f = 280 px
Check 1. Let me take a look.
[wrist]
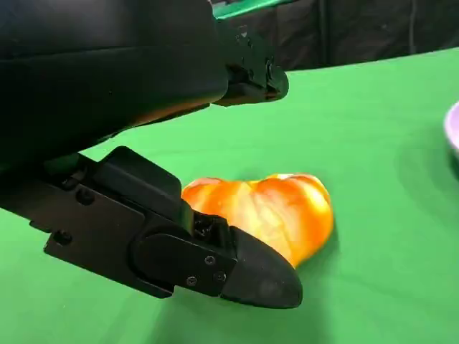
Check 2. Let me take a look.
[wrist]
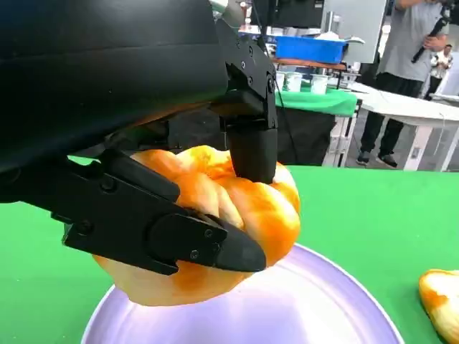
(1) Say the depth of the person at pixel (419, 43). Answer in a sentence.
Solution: In this image, the depth of the person at pixel (419, 43) is roughly 235.7 centimeters.
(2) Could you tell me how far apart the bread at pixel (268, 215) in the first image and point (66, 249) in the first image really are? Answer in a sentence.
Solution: The actual distance between the bread at pixel (268, 215) in the first image and point (66, 249) in the first image is close to 9.2 centimeters.
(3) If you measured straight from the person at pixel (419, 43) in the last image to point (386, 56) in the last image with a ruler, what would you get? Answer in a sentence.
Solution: The estimated distance from point (386, 56) in the last image to the person at pixel (419, 43) in the last image is 25.3 centimeters.
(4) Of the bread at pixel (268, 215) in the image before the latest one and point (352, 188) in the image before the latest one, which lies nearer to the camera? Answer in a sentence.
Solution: Of the bread at pixel (268, 215) in the image before the latest one and point (352, 188) in the image before the latest one, the one in front from the camera's view is the bread at pixel (268, 215) in the image before the latest one.
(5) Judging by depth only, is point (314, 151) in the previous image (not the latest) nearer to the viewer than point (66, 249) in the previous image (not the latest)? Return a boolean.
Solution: false
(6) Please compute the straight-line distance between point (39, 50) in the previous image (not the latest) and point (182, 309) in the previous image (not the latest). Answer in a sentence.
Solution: The 3D distance between point (39, 50) in the previous image (not the latest) and point (182, 309) in the previous image (not the latest) comes to 14.6 centimeters.
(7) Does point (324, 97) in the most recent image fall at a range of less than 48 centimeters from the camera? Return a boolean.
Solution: false
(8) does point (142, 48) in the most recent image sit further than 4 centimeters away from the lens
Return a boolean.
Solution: true
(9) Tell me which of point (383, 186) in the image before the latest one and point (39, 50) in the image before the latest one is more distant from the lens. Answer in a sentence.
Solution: Of the two, point (383, 186) in the image before the latest one and point (39, 50) in the image before the latest one, the farther is point (383, 186) in the image before the latest one.
